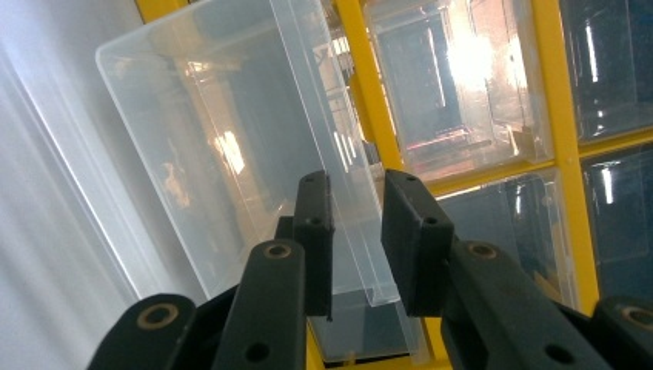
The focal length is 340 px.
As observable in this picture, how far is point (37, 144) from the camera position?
11.5 centimetres

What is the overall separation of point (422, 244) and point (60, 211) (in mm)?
122

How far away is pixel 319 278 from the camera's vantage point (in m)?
0.08

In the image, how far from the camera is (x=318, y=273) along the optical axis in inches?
3.21

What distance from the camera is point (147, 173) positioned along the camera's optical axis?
16.3 cm

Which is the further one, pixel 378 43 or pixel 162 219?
pixel 378 43

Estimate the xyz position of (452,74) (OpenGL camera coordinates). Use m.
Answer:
(0.075, 0.065, -0.196)

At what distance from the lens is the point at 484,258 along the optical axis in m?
0.07

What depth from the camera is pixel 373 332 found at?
242 mm

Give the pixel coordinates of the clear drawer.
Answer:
(233, 147)

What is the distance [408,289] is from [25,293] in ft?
0.37

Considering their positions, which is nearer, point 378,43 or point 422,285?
point 422,285

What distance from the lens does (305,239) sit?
0.263ft

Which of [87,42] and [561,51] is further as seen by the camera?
[561,51]

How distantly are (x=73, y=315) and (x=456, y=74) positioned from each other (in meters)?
0.21

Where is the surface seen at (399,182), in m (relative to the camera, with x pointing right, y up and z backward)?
(0.022, 0.001, -0.098)

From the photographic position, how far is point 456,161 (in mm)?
204

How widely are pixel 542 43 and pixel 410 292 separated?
16.4 centimetres
